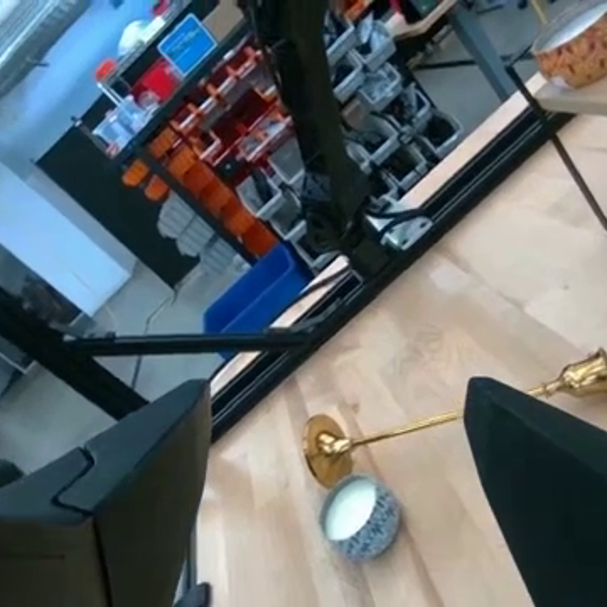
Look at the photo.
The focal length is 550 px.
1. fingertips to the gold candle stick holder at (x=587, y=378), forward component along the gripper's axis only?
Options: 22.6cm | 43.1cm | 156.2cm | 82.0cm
22.6cm
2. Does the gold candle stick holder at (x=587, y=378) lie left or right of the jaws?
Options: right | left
right
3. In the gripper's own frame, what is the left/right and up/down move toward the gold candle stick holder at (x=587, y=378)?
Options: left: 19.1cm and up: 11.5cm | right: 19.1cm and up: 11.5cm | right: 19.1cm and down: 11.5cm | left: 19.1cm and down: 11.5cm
right: 19.1cm and down: 11.5cm
